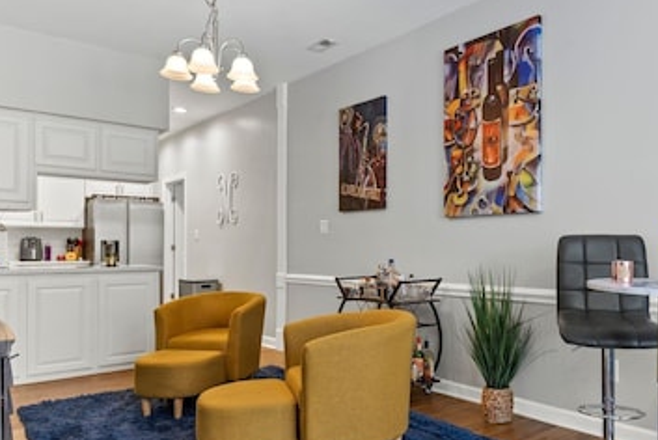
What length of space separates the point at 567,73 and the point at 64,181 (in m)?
5.45

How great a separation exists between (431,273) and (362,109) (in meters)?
1.56

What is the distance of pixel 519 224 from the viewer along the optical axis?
3.52m

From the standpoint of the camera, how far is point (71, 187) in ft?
21.9

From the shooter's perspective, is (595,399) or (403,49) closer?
(595,399)

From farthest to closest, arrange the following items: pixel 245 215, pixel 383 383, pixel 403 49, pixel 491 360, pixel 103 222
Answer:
1. pixel 245 215
2. pixel 103 222
3. pixel 403 49
4. pixel 491 360
5. pixel 383 383

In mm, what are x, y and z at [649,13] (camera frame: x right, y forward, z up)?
(1703, 2851, 1096)

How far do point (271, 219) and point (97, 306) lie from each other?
181 centimetres

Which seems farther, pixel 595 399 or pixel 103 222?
pixel 103 222

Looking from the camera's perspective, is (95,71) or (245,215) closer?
(95,71)

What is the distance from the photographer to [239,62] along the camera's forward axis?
3.43 meters

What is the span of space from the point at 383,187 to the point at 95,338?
8.89 ft

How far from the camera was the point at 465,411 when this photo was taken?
3.61 metres

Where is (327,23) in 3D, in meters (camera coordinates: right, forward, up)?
(0.01, 4.40, 1.48)

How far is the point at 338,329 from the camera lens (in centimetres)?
317

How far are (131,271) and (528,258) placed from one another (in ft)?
11.4

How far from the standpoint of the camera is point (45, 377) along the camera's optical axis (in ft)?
16.0

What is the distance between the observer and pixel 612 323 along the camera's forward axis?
8.30 feet

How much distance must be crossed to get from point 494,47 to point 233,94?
342 cm

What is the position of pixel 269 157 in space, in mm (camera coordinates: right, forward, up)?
(-589, 6194, 656)

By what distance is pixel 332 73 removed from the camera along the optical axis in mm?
5300

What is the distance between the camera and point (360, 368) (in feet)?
8.49

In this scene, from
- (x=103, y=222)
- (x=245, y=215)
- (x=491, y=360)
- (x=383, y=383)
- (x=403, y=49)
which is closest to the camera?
(x=383, y=383)
